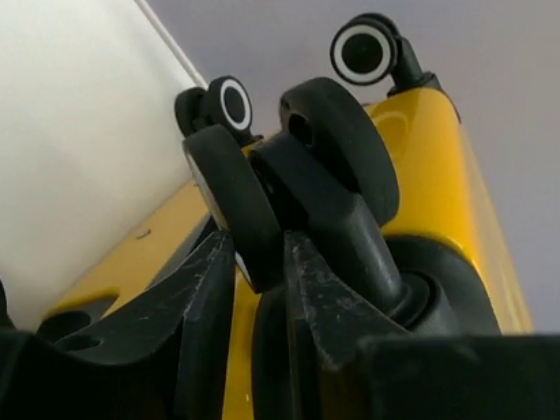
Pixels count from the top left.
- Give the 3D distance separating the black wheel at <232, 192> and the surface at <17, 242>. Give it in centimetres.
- 18.9 cm
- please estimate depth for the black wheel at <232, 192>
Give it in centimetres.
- 14.3 cm
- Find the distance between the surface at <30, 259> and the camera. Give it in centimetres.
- 28.6 cm
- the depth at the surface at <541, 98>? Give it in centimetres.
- 57.0 cm
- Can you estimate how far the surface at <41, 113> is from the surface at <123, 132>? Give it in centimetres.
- 7.6 cm
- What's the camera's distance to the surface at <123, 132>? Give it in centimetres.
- 39.1 cm
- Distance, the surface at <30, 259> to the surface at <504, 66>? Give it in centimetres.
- 47.7 cm
